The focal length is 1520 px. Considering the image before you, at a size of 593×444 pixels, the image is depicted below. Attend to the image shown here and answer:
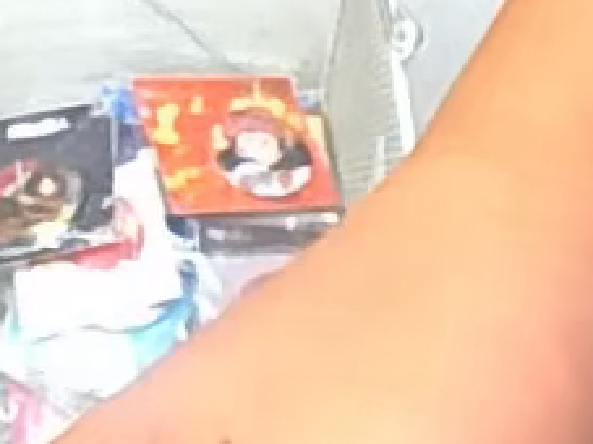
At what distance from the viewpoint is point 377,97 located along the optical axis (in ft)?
2.688

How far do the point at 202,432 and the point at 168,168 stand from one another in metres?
0.578

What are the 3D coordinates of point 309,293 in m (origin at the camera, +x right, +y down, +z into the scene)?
(0.002, 0.010, 0.215)

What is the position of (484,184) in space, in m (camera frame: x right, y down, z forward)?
(0.027, -0.005, 0.213)

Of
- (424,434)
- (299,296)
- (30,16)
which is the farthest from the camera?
(30,16)

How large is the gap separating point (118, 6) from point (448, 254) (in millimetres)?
710

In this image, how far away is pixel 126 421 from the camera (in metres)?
0.222

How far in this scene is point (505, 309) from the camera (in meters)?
0.202

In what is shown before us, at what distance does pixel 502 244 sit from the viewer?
20.7 cm

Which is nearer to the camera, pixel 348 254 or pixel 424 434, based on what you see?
pixel 424 434

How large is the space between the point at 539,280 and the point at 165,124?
60.1 cm

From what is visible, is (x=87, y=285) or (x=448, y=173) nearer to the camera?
(x=448, y=173)

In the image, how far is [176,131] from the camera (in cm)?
79.3

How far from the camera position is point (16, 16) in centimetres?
89.0

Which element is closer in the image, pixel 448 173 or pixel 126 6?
pixel 448 173

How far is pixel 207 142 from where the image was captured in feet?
2.597

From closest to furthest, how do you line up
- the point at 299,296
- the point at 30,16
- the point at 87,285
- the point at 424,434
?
the point at 424,434
the point at 299,296
the point at 87,285
the point at 30,16

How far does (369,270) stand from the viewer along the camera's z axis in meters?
0.212

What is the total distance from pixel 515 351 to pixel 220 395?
0.133 ft

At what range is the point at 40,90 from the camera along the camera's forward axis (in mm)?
882

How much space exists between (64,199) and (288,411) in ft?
1.882

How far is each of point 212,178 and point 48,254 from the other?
9.0 centimetres

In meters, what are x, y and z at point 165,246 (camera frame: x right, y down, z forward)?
(-0.063, 0.012, 0.753)
